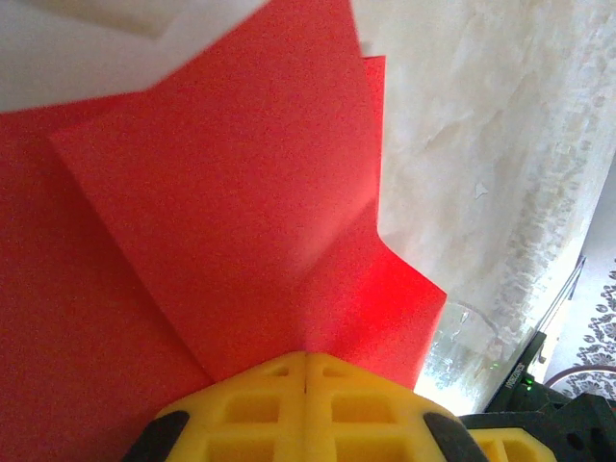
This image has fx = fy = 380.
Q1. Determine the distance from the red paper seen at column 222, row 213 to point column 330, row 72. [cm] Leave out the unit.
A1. 3.3

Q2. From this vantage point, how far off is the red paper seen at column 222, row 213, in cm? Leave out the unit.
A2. 6.2

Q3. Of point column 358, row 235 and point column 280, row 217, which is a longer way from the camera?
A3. point column 358, row 235

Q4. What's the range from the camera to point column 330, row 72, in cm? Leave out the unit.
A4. 7.0

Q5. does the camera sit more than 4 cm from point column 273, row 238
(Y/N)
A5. Y.

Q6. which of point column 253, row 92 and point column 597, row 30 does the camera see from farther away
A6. point column 597, row 30

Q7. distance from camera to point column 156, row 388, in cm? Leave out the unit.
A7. 6.3

